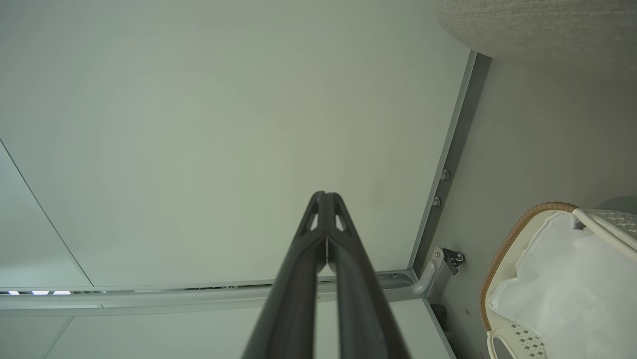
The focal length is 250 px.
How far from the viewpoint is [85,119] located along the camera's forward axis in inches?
21.51

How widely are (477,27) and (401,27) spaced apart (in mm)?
343

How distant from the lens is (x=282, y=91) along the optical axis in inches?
22.60

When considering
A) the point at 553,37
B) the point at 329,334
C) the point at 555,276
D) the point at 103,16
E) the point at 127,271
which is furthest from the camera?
the point at 127,271

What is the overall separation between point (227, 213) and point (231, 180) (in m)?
0.114

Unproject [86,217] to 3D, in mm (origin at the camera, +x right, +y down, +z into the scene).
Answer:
(-661, 106, 668)

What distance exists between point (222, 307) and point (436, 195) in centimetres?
81.1

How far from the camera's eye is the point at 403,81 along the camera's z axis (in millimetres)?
584

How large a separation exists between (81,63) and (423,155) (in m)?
0.845

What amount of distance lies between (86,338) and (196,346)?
13.27 inches

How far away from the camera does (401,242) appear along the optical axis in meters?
0.853

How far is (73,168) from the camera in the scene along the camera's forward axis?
0.597m

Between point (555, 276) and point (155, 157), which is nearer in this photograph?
point (555, 276)

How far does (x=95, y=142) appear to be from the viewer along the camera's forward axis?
1.884ft

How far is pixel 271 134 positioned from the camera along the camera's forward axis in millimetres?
622

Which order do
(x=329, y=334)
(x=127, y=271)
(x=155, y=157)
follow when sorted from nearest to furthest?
1. (x=155, y=157)
2. (x=329, y=334)
3. (x=127, y=271)

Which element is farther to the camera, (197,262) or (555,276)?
(197,262)

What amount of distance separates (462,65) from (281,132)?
466 mm

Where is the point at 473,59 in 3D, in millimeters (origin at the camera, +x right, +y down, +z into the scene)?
(368, -287, 568)

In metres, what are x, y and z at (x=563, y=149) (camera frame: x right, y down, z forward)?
(0.449, -0.055, 0.430)

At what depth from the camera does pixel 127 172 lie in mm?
621

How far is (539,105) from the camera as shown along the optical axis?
1.551 feet

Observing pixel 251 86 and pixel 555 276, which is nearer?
pixel 555 276
